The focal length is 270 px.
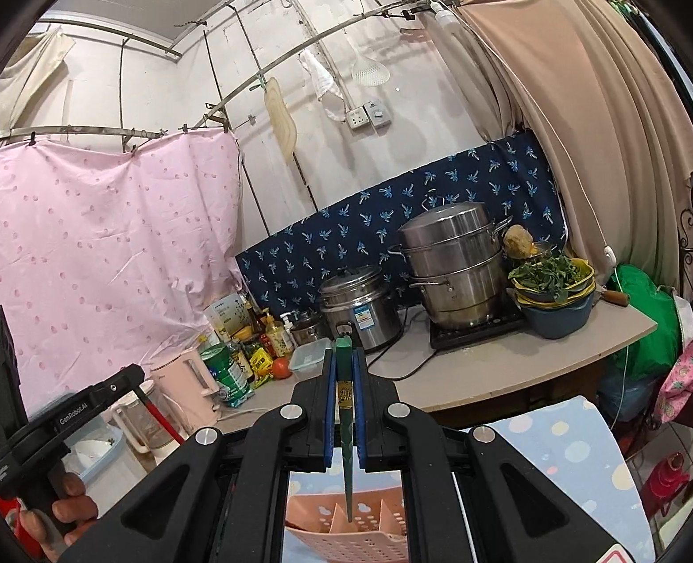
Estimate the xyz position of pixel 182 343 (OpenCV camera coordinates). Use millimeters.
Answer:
(-621, 230, 889)

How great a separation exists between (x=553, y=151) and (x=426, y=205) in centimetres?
54.0

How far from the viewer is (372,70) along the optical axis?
80.3 centimetres

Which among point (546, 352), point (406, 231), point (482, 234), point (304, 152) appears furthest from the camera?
point (304, 152)

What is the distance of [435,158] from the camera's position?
102.2 centimetres

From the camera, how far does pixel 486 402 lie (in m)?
0.58

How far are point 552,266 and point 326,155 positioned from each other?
3.304 feet

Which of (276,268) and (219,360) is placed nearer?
(219,360)

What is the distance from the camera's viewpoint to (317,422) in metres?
0.07

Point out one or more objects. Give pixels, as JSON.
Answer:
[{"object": "green chopstick", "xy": [346, 440]}]

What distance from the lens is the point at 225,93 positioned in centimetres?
116.9

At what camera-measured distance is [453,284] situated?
2.163 feet

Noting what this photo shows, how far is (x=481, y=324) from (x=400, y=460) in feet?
2.35

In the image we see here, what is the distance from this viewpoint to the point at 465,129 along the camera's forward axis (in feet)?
3.13

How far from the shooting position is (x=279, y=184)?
1.23 m

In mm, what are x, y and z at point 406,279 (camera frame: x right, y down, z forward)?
(243, -7, 1099)

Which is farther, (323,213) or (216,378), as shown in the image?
(323,213)

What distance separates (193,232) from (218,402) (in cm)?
69.6
